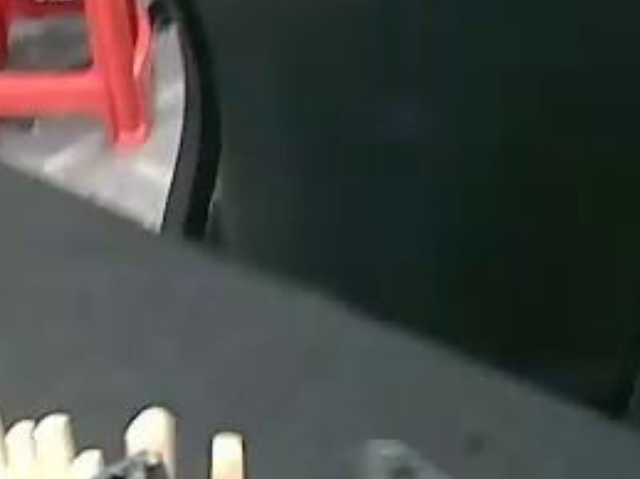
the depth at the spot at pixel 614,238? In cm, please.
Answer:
51.5 cm
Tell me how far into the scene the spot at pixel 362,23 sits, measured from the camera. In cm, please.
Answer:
48.3 cm
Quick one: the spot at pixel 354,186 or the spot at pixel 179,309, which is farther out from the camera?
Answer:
The spot at pixel 354,186
